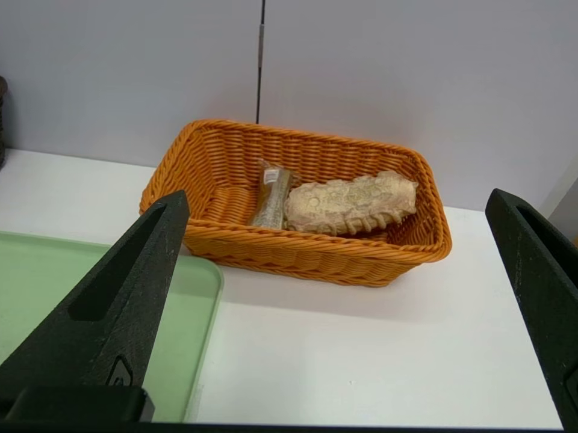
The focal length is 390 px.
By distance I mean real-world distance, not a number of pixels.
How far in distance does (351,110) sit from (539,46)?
207 millimetres

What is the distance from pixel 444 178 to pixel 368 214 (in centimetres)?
16.9

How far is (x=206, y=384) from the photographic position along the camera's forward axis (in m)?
0.331

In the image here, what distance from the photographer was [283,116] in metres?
0.483

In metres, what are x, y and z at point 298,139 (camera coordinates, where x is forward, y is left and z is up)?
(0.485, -0.012, 0.095)

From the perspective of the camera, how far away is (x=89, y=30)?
0.438 metres

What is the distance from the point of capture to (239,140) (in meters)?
0.491

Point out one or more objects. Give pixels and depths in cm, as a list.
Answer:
- desk (371, 360): 36.1 cm
- orange basket (300, 252): 37.3 cm

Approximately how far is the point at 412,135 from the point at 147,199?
0.320 m

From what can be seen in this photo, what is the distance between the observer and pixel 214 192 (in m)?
0.501

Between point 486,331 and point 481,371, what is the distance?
0.167 feet

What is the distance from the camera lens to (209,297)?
39.6 cm

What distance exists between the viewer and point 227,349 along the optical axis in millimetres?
357

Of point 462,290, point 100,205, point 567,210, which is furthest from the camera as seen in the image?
point 567,210

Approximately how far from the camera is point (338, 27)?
16.14 inches

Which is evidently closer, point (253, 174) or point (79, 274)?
point (79, 274)

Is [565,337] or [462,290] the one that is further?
[462,290]

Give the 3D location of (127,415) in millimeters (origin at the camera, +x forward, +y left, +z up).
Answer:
(59, 24, -30)
